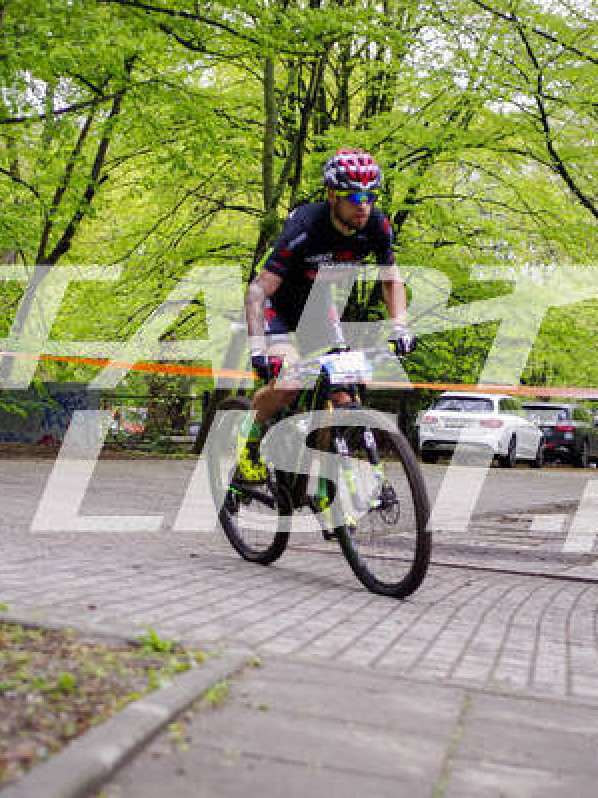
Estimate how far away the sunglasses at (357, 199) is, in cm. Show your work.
Edges: (336, 196), (377, 193)
Real size ≈ 16.5 cm
Apparent size = √((377 - 336)² + (196 - 193)²) = 41 px
Focal length ≈ 1840 px
Distance = focal length · real size / apparent size = 1840 · 16.5 / 41 = 740.5 cm
